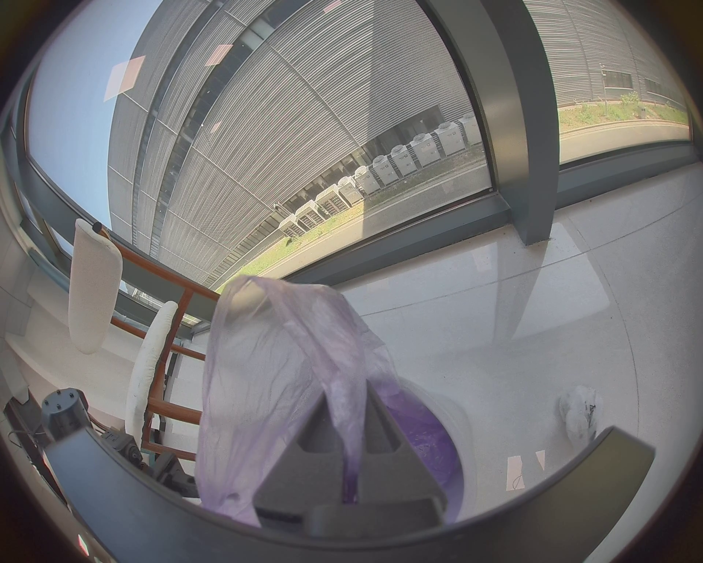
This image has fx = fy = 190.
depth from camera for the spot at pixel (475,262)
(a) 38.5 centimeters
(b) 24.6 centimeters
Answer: (a) 38.5 centimeters
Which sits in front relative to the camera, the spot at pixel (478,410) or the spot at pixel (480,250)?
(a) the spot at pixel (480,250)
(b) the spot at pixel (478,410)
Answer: (b) the spot at pixel (478,410)
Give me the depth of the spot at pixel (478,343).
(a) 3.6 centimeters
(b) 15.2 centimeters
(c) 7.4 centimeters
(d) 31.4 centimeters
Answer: (d) 31.4 centimeters
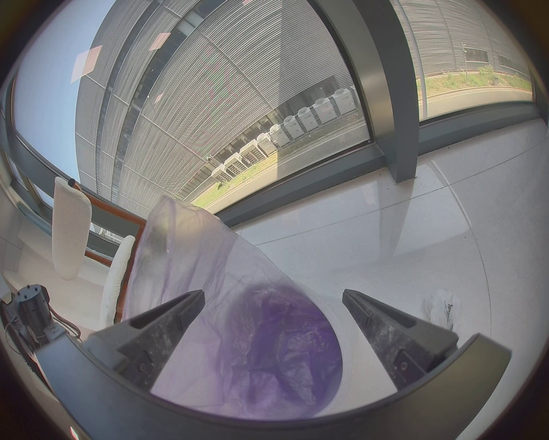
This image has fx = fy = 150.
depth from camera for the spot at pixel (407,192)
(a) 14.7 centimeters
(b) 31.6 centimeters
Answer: (b) 31.6 centimeters
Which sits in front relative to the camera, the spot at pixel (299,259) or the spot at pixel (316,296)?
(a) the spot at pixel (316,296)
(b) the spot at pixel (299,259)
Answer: (a) the spot at pixel (316,296)
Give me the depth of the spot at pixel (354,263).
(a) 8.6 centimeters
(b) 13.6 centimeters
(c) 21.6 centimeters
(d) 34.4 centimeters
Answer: (d) 34.4 centimeters
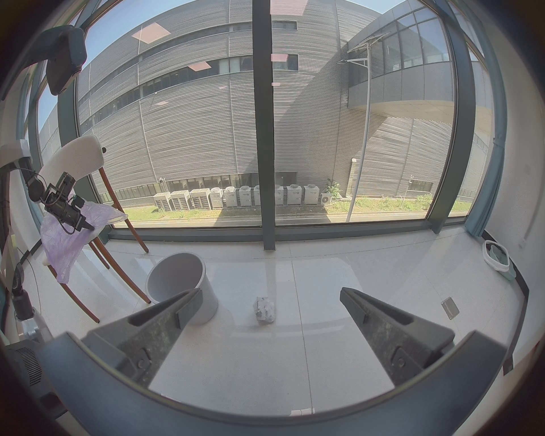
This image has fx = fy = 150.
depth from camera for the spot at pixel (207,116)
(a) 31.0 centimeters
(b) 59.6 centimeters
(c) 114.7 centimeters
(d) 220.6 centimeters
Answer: (b) 59.6 centimeters
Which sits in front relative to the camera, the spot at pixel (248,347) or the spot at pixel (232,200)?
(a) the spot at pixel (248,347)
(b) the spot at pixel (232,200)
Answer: (a) the spot at pixel (248,347)
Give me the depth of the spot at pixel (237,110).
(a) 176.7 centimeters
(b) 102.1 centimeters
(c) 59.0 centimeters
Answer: (c) 59.0 centimeters
